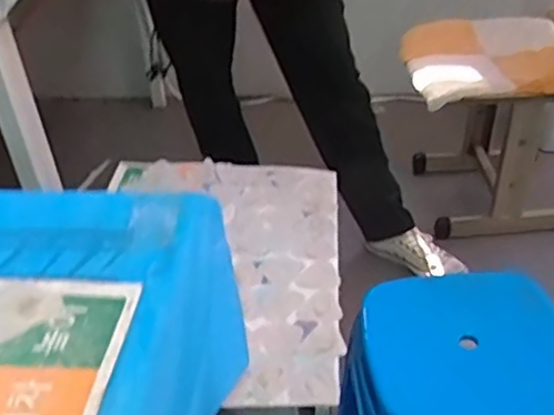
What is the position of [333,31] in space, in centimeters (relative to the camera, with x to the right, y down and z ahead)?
(12.0, -35.1, 141.1)

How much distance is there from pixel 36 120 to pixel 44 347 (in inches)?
35.29

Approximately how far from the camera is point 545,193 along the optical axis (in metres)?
1.71

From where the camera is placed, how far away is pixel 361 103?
4.869ft

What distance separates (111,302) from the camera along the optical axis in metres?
0.51

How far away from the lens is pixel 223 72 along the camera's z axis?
1.51 meters

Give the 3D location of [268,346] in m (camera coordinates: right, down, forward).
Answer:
(-0.010, 0.184, 0.867)

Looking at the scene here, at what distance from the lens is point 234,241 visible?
3.439ft

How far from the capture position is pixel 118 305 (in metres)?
0.51

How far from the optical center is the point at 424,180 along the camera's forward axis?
1980 mm

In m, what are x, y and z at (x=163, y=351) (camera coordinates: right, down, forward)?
(-0.081, 0.106, 0.489)

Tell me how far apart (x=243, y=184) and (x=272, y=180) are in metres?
0.05

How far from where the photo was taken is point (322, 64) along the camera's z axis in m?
1.44

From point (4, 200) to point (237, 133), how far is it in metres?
0.99

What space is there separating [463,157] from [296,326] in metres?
1.17

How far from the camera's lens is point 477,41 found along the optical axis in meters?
1.65

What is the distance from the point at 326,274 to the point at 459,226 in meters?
0.85

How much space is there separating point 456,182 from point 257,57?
0.72 metres
